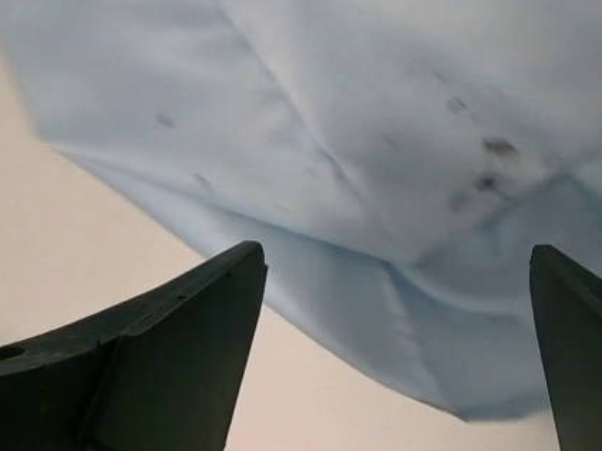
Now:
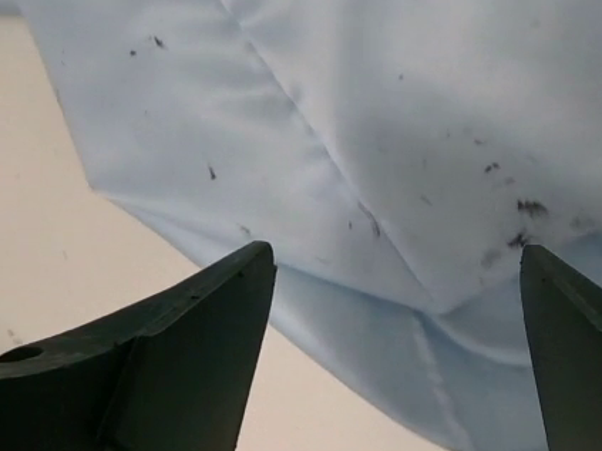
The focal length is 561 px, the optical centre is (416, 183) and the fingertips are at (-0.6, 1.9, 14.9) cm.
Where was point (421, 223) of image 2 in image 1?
[386, 168]
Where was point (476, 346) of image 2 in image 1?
[446, 295]
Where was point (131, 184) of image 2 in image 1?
[80, 133]
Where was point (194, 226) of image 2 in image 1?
[147, 177]
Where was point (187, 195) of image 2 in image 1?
[139, 144]
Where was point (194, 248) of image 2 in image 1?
[147, 198]
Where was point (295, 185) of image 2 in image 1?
[252, 131]
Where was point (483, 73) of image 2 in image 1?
[446, 4]
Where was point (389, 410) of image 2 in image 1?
[355, 361]
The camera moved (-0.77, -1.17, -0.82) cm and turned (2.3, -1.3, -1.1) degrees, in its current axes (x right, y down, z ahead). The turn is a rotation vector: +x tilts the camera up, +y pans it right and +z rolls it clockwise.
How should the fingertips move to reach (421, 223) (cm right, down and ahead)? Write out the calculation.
Same point in image 1: (386, 168)
Lens distortion: small
Corrected for the turn = (386, 168) rotated by (-2.3, 1.3, 1.1) degrees = (399, 190)
Parallax in y = 190 - 223 = -33 px
Pixels from centre = 190 - 183 = 7 px
Depth = (focal length × move down - pixels from centre × move ahead) / parallax = (561 × (-1.17) - 7 × (-0.82)) / (-33) = (-656.37 - (-5.74)) / (-33) = -650.63 / (-33) = 19.7 cm
Right of the camera = (x - centre x) × depth / focal length = (421 - 416) × 19.7 / 561 = 0.2 cm
Down from the camera = (y - centre y) × depth / focal length = (223 - 183) × 19.7 / 561 = 1.4 cm
Offset = (right, down, depth) - fingertips = (0.2, 1.4, 19.7) - (-0.6, 1.9, 14.9) = (0.8, -0.5, 4.8) cm
Between the fingers? no
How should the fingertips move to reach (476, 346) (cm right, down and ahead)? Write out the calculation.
Same point in image 1: (446, 295)
Lens distortion: small
Corrected for the turn = (446, 295) rotated by (-2.3, 1.3, 1.1) degrees = (457, 319)
Parallax in y = 319 - 346 = -27 px
Pixels from centre = 319 - 183 = 136 px
Depth = (focal length × move down - pixels from centre × move ahead) / parallax = (561 × (-1.17) - 136 × (-0.82)) / (-27) = (-656.37 - (-111.52)) / (-27) = -544.85 / (-27) = 20.2 cm
Right of the camera = (x - centre x) × depth / focal length = (476 - 416) × 20.2 / 561 = 2.2 cm
Down from the camera = (y - centre y) × depth / focal length = (346 - 183) × 20.2 / 561 = 5.9 cm
Offset = (right, down, depth) - fingertips = (2.2, 5.9, 20.2) - (-0.6, 1.9, 14.9) = (2.8, 4.0, 5.3) cm
Between the fingers? no
